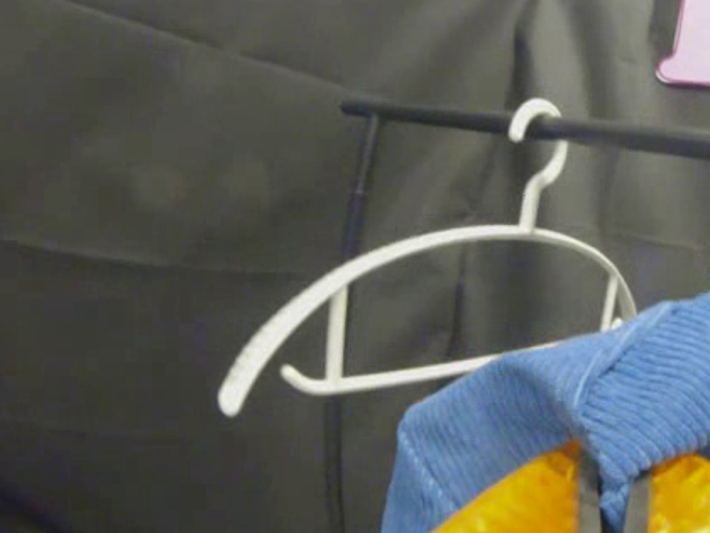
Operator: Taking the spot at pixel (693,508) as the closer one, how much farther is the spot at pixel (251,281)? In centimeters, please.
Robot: Around 96.0 centimeters.
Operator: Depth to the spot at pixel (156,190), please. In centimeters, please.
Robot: Around 91.8 centimeters.
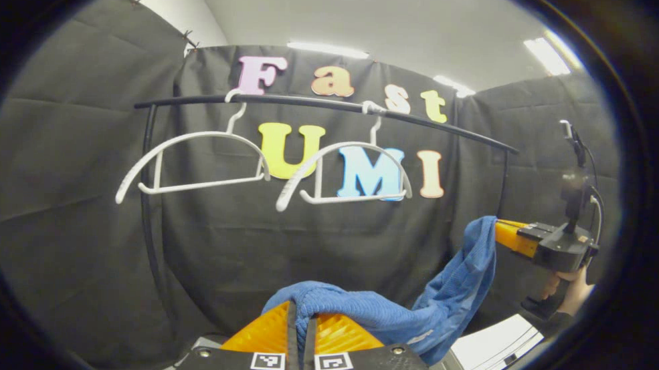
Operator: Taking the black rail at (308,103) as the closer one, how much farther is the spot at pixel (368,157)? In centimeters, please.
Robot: Around 71.8 centimeters.
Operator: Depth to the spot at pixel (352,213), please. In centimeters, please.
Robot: Around 104.1 centimeters.
